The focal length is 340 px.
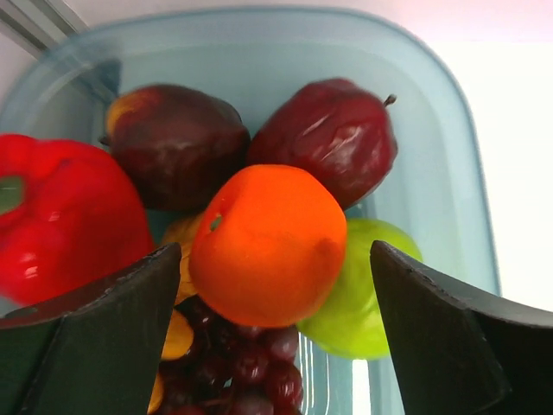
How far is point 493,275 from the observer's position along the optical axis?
0.226 metres

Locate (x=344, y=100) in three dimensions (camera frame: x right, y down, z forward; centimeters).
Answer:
(3.2, -5.0, 16.1)

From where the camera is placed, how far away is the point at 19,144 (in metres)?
0.130

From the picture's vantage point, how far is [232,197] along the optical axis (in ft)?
0.417

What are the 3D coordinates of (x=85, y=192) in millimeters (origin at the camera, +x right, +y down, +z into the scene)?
(-73, -5, 128)

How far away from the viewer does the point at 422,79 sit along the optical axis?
239mm

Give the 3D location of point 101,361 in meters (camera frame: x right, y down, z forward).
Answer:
(-0.044, 0.039, 0.083)

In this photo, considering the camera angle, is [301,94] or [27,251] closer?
[27,251]

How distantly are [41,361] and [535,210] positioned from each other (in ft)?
0.920

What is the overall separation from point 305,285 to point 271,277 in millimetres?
14

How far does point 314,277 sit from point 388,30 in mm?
196

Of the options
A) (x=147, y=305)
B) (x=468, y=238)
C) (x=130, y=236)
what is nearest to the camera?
(x=147, y=305)

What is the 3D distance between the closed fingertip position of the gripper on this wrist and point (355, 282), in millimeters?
42

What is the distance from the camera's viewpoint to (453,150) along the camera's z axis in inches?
9.24

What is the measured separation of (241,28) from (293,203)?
0.157 m

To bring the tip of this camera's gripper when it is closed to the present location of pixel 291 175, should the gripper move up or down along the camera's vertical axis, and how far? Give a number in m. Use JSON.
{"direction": "up", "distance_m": 0.030}

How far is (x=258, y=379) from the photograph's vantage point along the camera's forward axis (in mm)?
158

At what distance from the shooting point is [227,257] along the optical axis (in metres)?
0.119

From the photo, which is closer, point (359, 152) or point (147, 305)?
point (147, 305)

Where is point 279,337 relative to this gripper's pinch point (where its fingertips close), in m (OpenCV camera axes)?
(0.003, 0.048, 0.016)

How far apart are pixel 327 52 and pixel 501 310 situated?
0.676 feet

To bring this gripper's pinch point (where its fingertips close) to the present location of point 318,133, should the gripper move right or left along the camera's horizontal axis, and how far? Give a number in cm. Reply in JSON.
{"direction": "right", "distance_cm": 2.2}

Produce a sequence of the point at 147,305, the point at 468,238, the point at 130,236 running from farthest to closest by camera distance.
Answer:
1. the point at 468,238
2. the point at 130,236
3. the point at 147,305

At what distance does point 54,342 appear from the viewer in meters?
0.066

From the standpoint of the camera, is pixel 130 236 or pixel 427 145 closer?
pixel 130 236

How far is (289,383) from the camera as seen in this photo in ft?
0.533

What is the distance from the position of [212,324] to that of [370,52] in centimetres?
20.4
